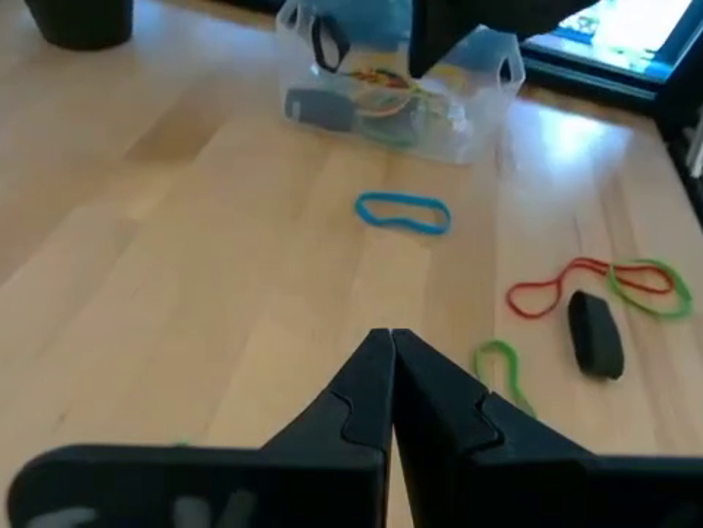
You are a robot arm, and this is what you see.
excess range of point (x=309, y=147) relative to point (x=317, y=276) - 90 mm
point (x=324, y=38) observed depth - 456 mm
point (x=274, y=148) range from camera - 382 mm
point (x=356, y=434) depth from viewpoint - 60 mm
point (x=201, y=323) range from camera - 263 mm
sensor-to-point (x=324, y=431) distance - 61 mm
